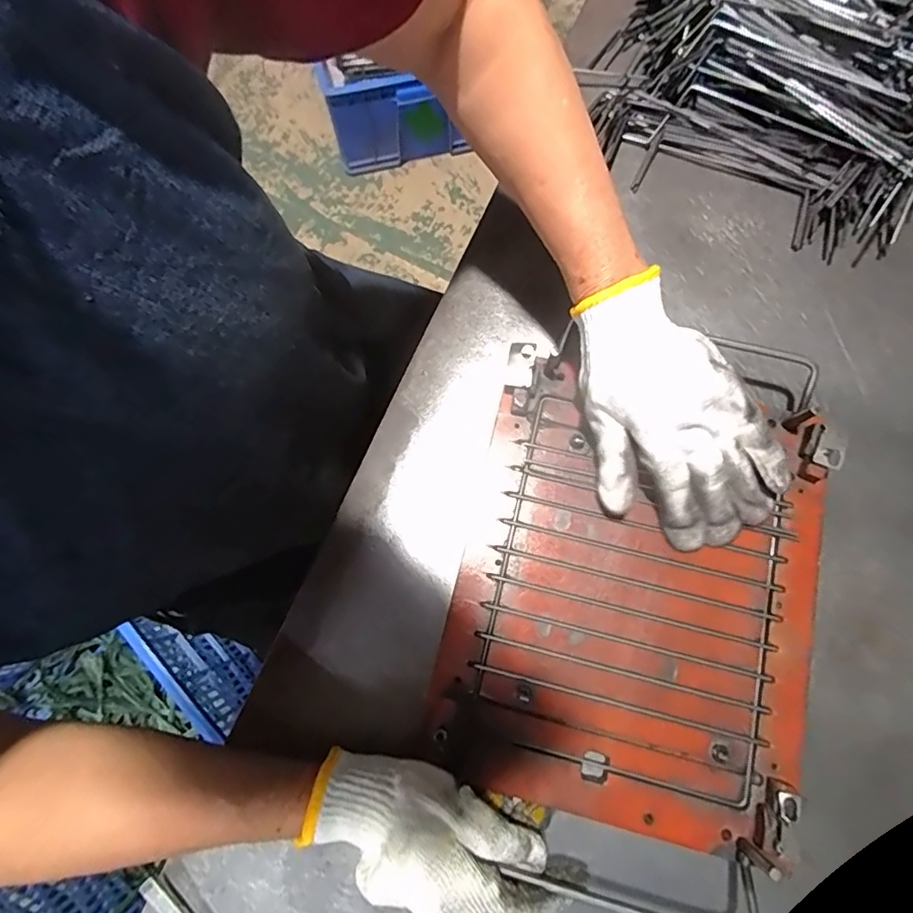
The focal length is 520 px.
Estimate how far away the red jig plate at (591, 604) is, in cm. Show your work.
Edges: (717, 337), (600, 824)
Real size ≈ 34.4 cm
Size in the image = √((717 - 600)² + (824 - 337)²) = 501 px
Depth = focal length · real size / size in the image = 520 · 34.4 / 501 = 35.7 cm
